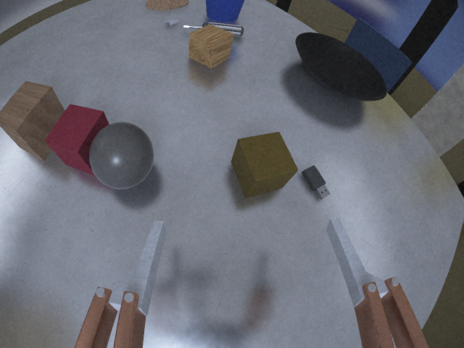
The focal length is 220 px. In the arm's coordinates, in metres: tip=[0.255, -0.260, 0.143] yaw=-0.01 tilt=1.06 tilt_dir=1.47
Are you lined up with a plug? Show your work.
Plug: at (315, 181)
Where the gripper would land if it went straight down: (231, 244)
Gap right in the image ≈ 0.085 m
Gap up in the image ≈ 0.059 m
Image right, in the arm's axes = (cos(yaw), sin(yaw)) = (cos(-0.01), sin(-0.01)) = (1.000, -0.010)
Image up, in the arm's axes = (-sin(yaw), cos(yaw)) = (0.010, 1.000)
Move = gap right · image right + gap up · image up = 0.085 · (1.000, -0.010) + 0.059 · (0.010, 1.000) = (0.086, 0.058) m
New position = tip + move = (0.255, -0.260) + (0.086, 0.058) = (0.341, -0.202) m
Distance to move = √(0.086² + 0.058²) = 0.104 m
Lined up (within 0.02 m)? 0.104 ≥ 0.02, so no
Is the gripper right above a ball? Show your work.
Ball: at (121, 155)
Where the gripper would land if it went straight down: (231, 244)
Gap right in the image ≈ -0.088 m
Gap up in the image ≈ 0.050 m
Image right, in the arm's axes = (cos(yaw), sin(yaw)) = (cos(-0.01), sin(-0.01)) = (1.000, -0.010)
Image up, in the arm's axes = (-sin(yaw), cos(yaw)) = (0.010, 1.000)
Move = gap right · image right + gap up · image up = -0.088 · (1.000, -0.010) + 0.050 · (0.010, 1.000) = (-0.087, 0.051) m
New position = tip + move = (0.255, -0.260) + (-0.087, 0.051) = (0.168, -0.209) m
Distance to move = √((-0.087)² + 0.051²) = 0.101 m
Lined up (within 0.02 m)? 0.101 ≥ 0.02, so no
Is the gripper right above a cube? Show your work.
Cube: at (76, 135)
Where the gripper would land if it went straight down: (231, 244)
Gap right in the image ≈ -0.139 m
Gap up in the image ≈ 0.071 m
Image right, in the arm's axes = (cos(yaw), sin(yaw)) = (cos(-0.01), sin(-0.01)) = (1.000, -0.010)
Image up, in the arm's axes = (-sin(yaw), cos(yaw)) = (0.010, 1.000)
Move = gap right · image right + gap up · image up = -0.139 · (1.000, -0.010) + 0.071 · (0.010, 1.000) = (-0.138, 0.072) m
New position = tip + move = (0.255, -0.260) + (-0.138, 0.072) = (0.117, -0.188) m
Distance to move = √((-0.138)² + 0.072²) = 0.156 m
Lined up (within 0.02 m)? 0.156 ≥ 0.02, so no
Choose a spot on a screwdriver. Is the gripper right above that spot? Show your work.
Screwdriver: at (230, 28)
Where the gripper would land if it went straight down: (231, 244)
Gap right in the image ≈ 0.000 m
Gap up in the image ≈ 0.330 m
Image right, in the arm's axes = (cos(yaw), sin(yaw)) = (cos(-0.01), sin(-0.01)) = (1.000, -0.010)
Image up, in the arm's axes = (-sin(yaw), cos(yaw)) = (0.010, 1.000)
Move = gap right · image right + gap up · image up = 0.000 · (1.000, -0.010) + 0.330 · (0.010, 1.000) = (0.003, 0.330) m
New position = tip + move = (0.255, -0.260) + (0.003, 0.330) = (0.258, 0.070) m
Distance to move = √(0.003² + 0.330²) = 0.330 m
Lined up (within 0.02 m)? 0.330 ≥ 0.02, so no
